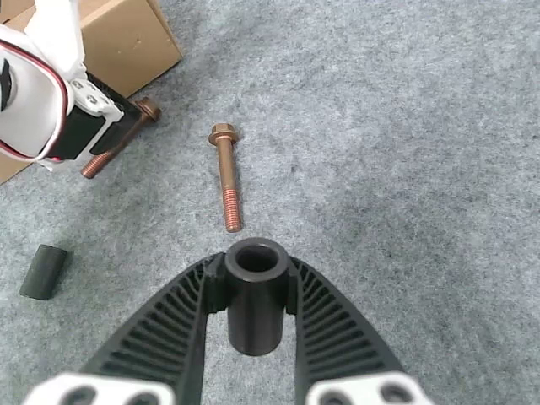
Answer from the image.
further back: the black sleeve at <256, 295> or the spot at <434, 58>:
the spot at <434, 58>
dist the black sleeve at <256, 295> to the spot at <420, 65>:
21 cm
the spot at <412, 215> range from camera:
22 cm
